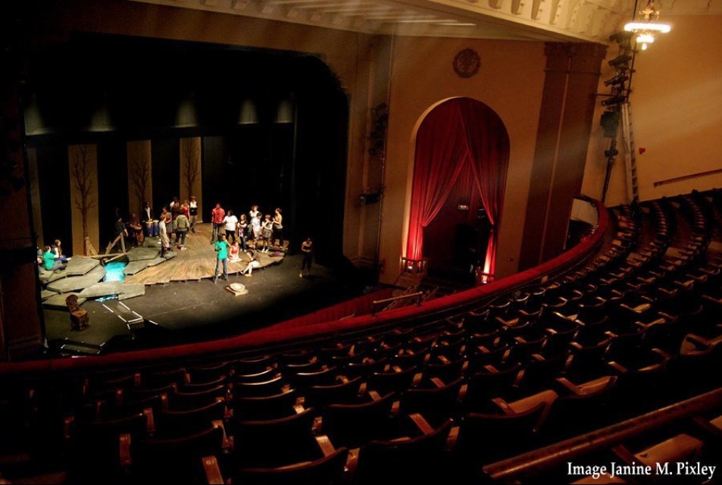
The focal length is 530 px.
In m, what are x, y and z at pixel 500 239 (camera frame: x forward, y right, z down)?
(11.27, 2.96, -0.07)

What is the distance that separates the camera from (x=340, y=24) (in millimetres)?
11055

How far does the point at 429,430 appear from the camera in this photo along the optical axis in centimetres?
269

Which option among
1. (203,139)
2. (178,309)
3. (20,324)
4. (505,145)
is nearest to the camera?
(20,324)

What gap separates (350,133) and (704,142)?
7053 mm

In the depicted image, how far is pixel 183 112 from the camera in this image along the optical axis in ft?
35.3

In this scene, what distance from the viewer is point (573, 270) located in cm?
684

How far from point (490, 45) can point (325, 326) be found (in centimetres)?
806

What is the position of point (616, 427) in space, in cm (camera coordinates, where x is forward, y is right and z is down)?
(151, 73, 52)

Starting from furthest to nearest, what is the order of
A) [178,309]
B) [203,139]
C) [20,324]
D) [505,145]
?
[203,139], [505,145], [178,309], [20,324]

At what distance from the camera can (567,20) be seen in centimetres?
837

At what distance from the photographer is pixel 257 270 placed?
38.2ft

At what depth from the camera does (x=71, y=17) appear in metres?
7.75

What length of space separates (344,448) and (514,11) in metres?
6.82

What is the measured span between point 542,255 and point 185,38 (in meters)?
7.80

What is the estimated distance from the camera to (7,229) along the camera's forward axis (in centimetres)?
715

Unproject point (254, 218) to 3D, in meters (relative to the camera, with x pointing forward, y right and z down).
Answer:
(12.66, -2.53, -0.57)

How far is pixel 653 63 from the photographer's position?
32.7 ft

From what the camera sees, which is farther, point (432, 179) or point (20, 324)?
point (432, 179)

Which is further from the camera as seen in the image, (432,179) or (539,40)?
(432,179)

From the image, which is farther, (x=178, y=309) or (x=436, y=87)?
(x=436, y=87)

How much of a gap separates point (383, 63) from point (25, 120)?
7.22m

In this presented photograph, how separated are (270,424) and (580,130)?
939 centimetres
